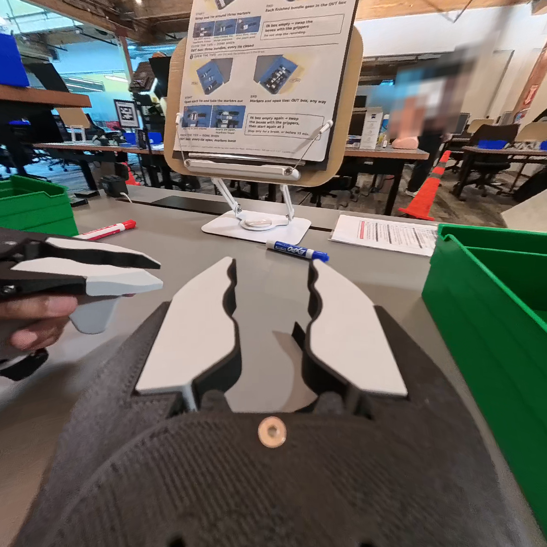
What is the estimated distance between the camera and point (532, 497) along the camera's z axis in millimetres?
143

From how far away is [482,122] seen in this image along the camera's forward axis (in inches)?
166.76

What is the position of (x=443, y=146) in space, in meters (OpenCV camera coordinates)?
(2.619, -1.962, 3.531)

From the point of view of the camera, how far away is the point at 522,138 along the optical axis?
9.984ft

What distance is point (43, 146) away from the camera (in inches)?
92.68

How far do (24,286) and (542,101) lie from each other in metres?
7.375

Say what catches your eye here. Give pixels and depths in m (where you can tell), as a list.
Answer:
- instruction sheet (260, 77): 0.371 m
- white stand (256, 226): 0.513 m
- red marker (108, 229): 0.470 m
- black tie (297, 331)
- blue marker (297, 251): 0.411 m

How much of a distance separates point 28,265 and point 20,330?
52 millimetres

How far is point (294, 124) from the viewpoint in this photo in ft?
1.179

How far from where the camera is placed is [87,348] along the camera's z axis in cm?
24.2

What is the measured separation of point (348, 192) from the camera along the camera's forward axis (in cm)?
362.2

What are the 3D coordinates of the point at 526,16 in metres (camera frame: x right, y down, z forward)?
(4.892, -4.963, 4.430)

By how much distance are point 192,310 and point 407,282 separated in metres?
0.361

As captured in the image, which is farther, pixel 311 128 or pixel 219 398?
pixel 311 128

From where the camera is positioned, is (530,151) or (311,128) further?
(530,151)

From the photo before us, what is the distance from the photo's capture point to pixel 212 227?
51.8 centimetres

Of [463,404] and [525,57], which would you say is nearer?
[463,404]

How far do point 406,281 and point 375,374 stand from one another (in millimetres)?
342
